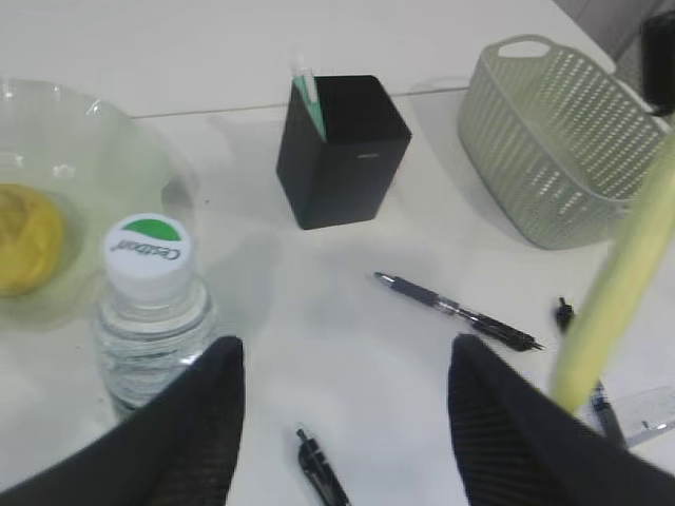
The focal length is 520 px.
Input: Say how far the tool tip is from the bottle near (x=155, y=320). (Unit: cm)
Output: Estimated at 11.9 centimeters.
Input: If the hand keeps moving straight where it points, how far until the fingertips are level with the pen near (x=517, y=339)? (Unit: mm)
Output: 251 millimeters forward.
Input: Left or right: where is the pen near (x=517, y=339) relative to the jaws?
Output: Right, I think.
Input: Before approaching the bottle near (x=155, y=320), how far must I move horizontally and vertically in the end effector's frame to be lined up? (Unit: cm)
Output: It's 7.7 centimeters left and 3.5 centimeters down in the gripper's frame.
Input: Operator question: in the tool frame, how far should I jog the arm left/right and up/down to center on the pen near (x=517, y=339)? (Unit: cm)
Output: To center the pen near (x=517, y=339) on the tool axis, the gripper moves 13.7 centimeters right and 15.0 centimeters down.
